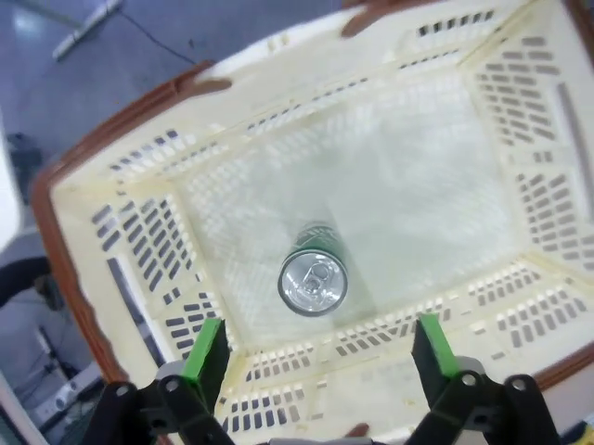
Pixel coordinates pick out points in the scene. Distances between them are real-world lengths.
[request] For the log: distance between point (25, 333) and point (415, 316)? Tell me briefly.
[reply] Going straight from point (25, 333) to point (415, 316) covers 221.3 centimetres.
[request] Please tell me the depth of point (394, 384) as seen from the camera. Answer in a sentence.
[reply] From where the picture was taken, point (394, 384) is about 23.4 centimetres away.
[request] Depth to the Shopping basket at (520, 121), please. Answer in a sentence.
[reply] The Shopping basket at (520, 121) appears at a camera distance of 25.0 centimetres.
